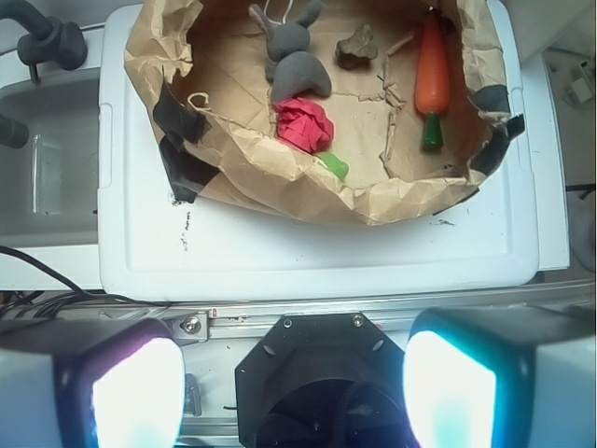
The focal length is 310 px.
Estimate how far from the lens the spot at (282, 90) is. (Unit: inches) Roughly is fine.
around 10 inches

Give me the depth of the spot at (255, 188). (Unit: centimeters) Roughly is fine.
around 19 centimeters

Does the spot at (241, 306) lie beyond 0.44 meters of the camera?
nope

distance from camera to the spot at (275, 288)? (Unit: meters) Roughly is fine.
around 0.28 meters

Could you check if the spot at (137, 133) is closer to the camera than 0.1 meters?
nope

